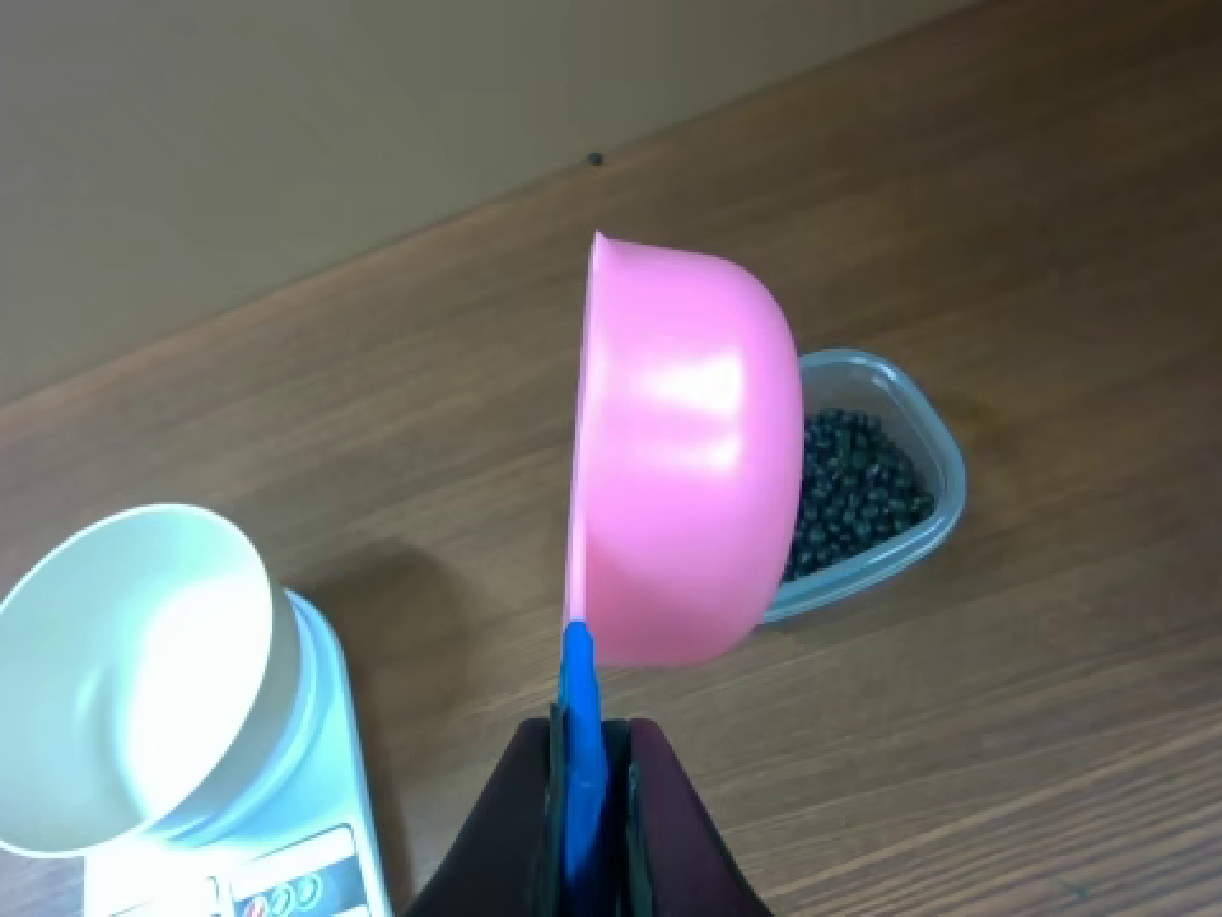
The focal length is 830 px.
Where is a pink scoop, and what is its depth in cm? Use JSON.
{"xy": [688, 457], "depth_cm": 10.8}
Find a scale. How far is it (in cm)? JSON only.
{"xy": [291, 862], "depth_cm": 40.2}
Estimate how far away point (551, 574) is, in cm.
47.4
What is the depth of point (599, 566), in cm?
10.9
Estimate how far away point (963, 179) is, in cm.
55.5
